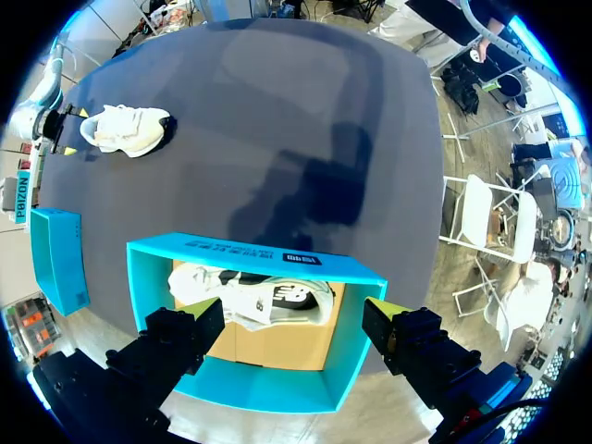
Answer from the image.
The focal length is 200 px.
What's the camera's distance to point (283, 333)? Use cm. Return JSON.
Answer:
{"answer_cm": 36.8}
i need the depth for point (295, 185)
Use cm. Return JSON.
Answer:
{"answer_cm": 35.6}
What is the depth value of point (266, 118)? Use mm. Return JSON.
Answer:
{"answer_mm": 343}
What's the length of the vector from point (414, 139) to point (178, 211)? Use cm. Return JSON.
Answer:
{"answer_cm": 54.7}
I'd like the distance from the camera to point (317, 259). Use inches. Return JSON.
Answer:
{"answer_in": 12.0}
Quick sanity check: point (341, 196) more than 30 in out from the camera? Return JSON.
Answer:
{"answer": false}
